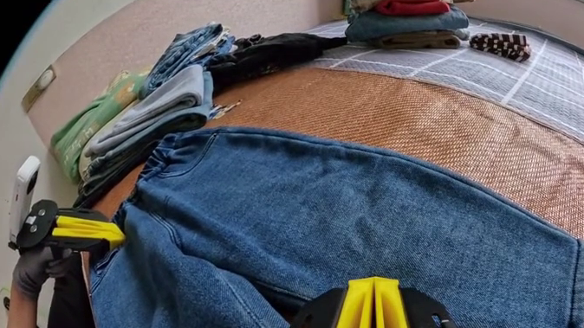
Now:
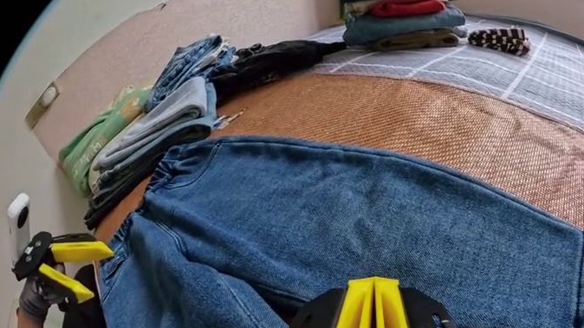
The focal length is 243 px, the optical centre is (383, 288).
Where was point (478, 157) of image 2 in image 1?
[478, 161]
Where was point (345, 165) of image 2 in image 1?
[346, 162]
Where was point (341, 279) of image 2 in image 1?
[342, 278]
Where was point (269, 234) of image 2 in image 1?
[268, 230]
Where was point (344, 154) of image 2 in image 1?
[346, 151]
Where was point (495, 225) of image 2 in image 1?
[494, 230]
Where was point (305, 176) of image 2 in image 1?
[305, 171]
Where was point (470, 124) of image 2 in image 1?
[471, 128]
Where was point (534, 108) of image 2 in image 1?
[532, 115]
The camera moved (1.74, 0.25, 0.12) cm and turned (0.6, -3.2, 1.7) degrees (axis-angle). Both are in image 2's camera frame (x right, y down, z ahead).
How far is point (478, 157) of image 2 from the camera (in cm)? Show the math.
In image 1: (478, 161)
Lens distortion: too large to triangulate
Depth by eye ≈ 38.0 cm
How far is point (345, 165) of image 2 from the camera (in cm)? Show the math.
In image 1: (346, 162)
Lens distortion: too large to triangulate
Depth by eye ≈ 37.2 cm
